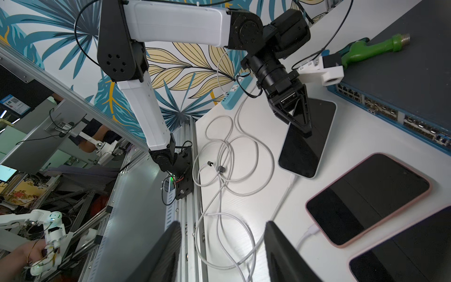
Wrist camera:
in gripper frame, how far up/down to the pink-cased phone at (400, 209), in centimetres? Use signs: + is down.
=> 8.7
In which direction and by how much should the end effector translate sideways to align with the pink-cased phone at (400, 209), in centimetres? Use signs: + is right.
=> 23.8
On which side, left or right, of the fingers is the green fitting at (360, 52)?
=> right
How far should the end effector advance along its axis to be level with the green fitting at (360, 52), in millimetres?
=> 296
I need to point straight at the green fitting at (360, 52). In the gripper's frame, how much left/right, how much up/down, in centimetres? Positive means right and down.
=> 27.6, -9.1
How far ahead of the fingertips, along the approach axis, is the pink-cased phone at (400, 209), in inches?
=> 3.5
